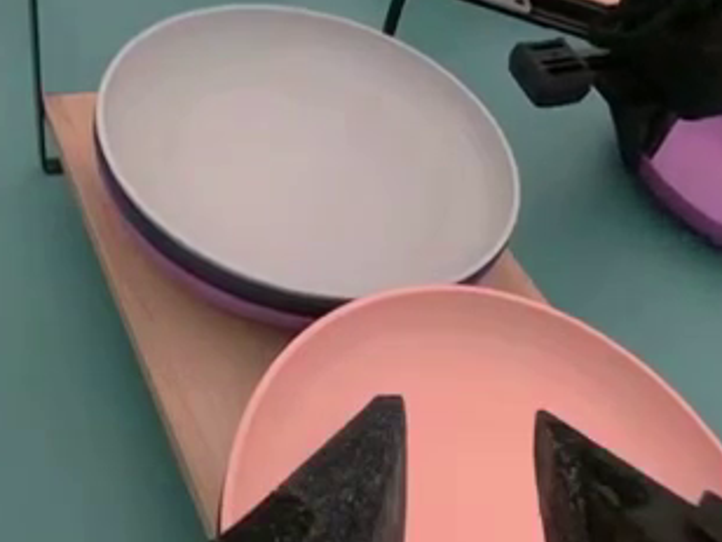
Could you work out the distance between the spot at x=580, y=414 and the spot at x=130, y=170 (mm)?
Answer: 208
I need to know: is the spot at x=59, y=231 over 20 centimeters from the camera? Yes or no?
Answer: yes
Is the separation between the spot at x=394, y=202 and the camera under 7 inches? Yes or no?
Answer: no
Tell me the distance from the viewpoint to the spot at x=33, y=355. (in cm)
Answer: 33.5
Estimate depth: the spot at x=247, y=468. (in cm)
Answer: 21.3
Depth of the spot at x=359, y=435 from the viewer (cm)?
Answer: 9.0
